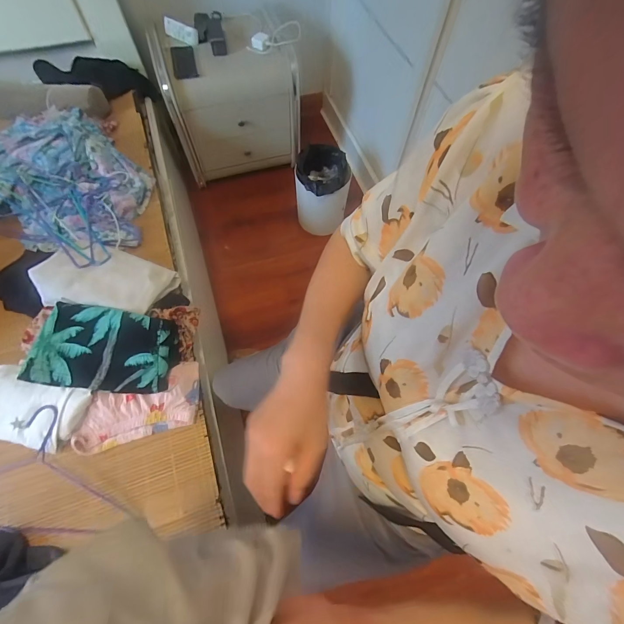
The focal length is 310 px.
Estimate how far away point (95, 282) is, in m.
0.677
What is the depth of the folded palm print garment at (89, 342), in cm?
64.2
